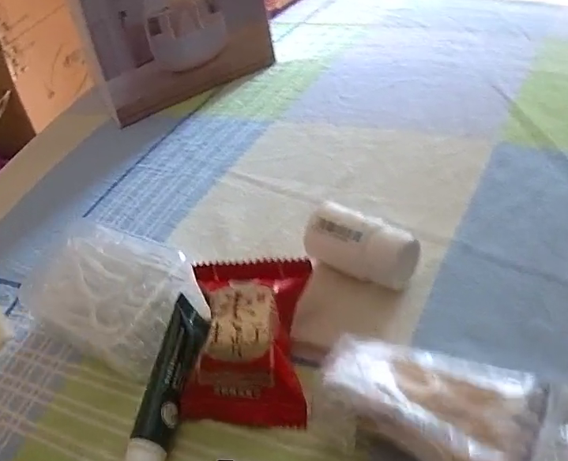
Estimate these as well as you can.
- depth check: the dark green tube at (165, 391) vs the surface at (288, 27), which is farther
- It's the surface at (288, 27).
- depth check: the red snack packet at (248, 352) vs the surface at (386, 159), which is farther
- It's the surface at (386, 159).
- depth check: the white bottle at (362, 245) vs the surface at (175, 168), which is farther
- It's the surface at (175, 168).
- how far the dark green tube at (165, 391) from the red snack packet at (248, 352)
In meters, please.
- I get 0.038 meters.
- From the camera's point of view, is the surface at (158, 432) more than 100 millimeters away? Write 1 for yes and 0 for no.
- 1
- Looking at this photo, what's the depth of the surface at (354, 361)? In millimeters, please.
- The camera is 198 millimeters from the surface at (354, 361).
